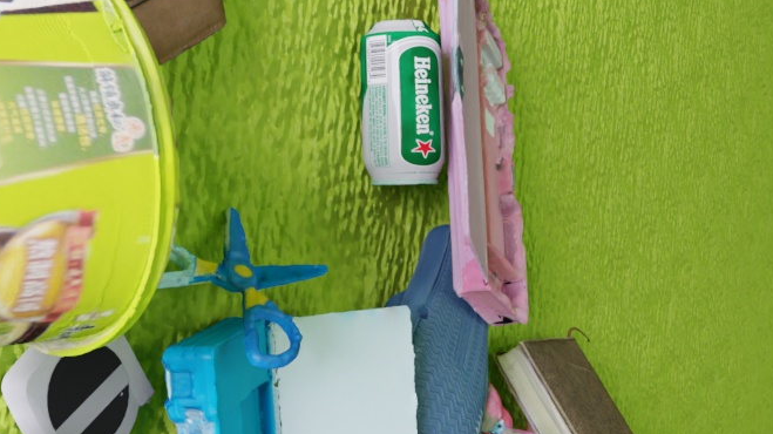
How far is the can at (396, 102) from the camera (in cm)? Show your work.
Edges: (399, 19), (405, 185)
True size ≈ 10.6 cm
Apparent size = √((405 − 399)² + (185 − 19)²) = 166 px
Focal length ≈ 1080 px
Distance from the camera = focal length × true size ÷ apparent size = 1080 × 10.6 ÷ 166 = 69.0 cm
